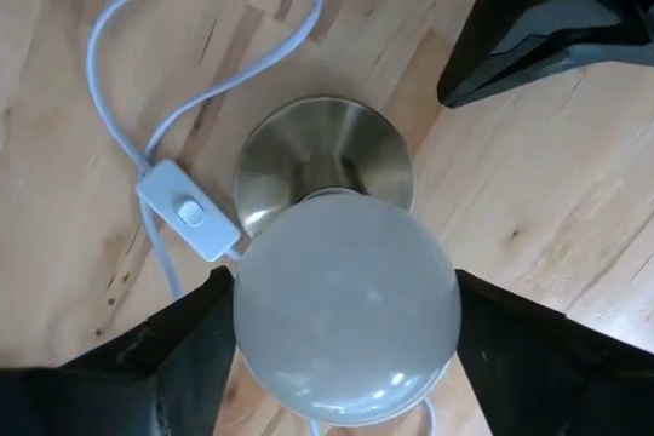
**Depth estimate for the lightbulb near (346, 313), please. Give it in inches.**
3.3 inches

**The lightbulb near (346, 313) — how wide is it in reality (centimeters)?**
5.3 centimeters

